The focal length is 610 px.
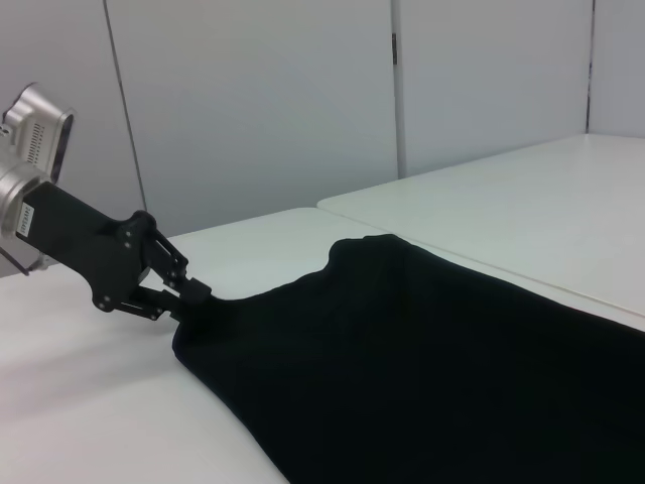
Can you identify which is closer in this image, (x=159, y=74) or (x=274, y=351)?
(x=274, y=351)

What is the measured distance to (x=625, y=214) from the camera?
0.682m

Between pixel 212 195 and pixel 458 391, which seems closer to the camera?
pixel 458 391

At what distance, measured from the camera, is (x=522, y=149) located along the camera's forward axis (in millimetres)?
1050

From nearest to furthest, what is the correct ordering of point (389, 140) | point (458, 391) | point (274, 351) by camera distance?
point (458, 391), point (274, 351), point (389, 140)

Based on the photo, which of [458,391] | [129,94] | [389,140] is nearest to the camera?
[458,391]

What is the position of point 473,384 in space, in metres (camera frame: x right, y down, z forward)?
(0.092, 0.089, 0.389)

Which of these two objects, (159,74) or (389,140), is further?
(389,140)

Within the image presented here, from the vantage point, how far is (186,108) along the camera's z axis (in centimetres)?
80.8

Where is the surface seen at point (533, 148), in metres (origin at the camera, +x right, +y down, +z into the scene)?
(0.352, -0.163, 1.053)

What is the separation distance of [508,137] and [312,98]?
36.5 cm

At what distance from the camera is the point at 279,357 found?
1.447 ft

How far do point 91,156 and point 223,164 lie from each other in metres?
0.169

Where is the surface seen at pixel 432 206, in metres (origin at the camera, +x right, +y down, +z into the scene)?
(0.134, -0.048, 0.785)

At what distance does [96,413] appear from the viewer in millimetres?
397

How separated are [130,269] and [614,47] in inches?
35.83

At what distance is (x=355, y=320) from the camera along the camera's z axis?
0.486m

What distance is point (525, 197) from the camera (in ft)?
2.562

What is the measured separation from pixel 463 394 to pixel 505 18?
75.9 cm

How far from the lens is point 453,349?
0.433 meters

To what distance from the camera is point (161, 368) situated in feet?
1.463

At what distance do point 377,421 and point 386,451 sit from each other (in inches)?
1.08

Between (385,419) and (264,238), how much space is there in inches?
15.47
